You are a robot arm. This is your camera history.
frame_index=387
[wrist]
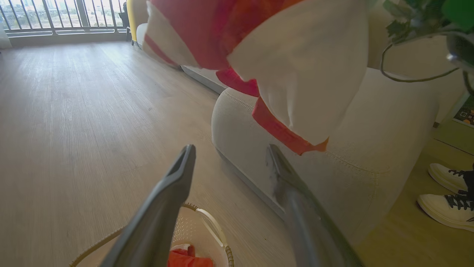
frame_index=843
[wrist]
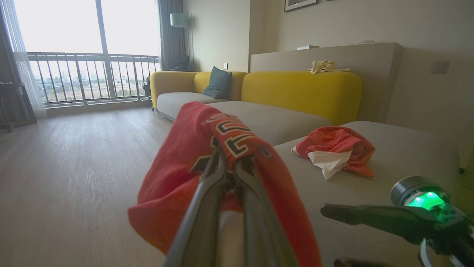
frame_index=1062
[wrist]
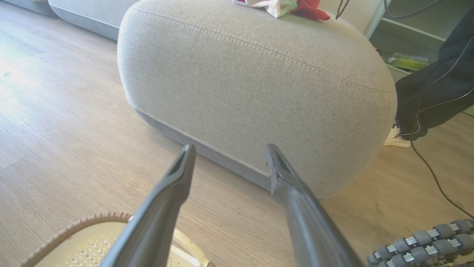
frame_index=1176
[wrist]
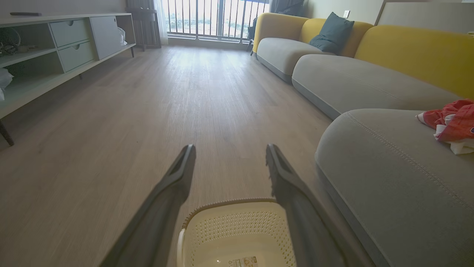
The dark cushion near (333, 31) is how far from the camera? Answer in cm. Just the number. 182.1
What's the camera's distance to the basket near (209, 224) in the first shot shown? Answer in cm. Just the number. 41.5
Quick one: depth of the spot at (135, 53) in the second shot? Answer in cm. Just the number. 330.7
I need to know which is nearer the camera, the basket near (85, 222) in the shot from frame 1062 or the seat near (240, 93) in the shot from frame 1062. basket
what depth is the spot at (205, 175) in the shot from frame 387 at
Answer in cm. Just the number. 73.7
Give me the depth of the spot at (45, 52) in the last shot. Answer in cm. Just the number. 94.4
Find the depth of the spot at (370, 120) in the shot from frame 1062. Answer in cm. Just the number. 25.7
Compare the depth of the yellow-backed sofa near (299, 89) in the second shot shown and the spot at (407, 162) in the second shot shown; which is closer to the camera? spot at (407, 162) in the second shot shown
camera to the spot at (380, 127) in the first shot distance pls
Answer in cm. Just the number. 43.7
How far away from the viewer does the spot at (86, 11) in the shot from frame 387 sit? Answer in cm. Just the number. 270.9
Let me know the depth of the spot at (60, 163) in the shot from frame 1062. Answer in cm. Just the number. 42.2
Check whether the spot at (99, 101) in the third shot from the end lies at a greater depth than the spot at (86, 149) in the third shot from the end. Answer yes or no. Yes.
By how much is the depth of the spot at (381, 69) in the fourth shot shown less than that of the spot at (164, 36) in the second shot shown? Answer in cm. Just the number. 224.1
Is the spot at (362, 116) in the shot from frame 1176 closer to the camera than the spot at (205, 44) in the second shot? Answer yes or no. Yes.
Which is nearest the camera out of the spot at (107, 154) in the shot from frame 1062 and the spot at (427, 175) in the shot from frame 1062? spot at (107, 154) in the shot from frame 1062
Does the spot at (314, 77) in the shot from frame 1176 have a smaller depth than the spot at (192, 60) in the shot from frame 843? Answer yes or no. Yes.
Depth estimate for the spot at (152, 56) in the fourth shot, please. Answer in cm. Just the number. 243.0
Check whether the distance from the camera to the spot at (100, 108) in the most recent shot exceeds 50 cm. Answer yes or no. Yes.
